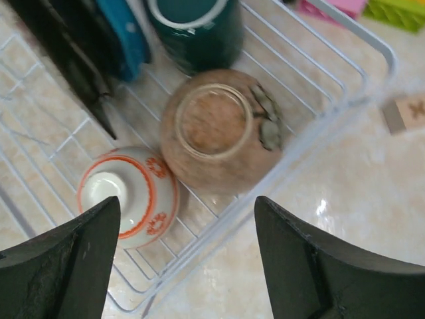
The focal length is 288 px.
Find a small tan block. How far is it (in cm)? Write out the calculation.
Pixel: (410, 111)
Edge pixels: (403, 95), (414, 129)
Apparent size = √((414 - 403)² + (129 - 95)²) = 36 px
Actual size ≈ 3.4 cm
Depth = focal length · actual size / apparent size = 288 · 3.4 / 36 = 27.2 cm
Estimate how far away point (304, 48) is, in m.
0.328
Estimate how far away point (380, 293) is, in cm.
5.1
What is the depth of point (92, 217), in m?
0.108
